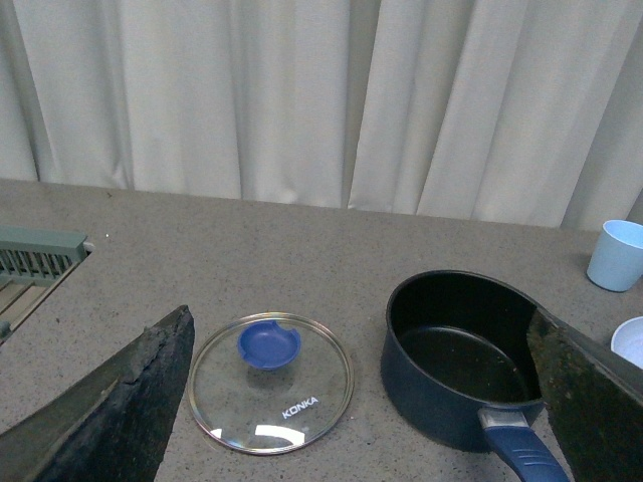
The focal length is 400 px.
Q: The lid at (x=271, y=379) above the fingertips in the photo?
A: No.
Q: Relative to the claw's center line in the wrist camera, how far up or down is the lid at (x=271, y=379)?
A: In the gripper's frame, the lid at (x=271, y=379) sits relative to its pointing line, up or down, at 258 millimetres down.
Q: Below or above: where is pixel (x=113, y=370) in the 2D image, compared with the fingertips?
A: In the 2D image, pixel (x=113, y=370) is below the fingertips.
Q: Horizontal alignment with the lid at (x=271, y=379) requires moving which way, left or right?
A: To center on the lid at (x=271, y=379), the arm must translate left.
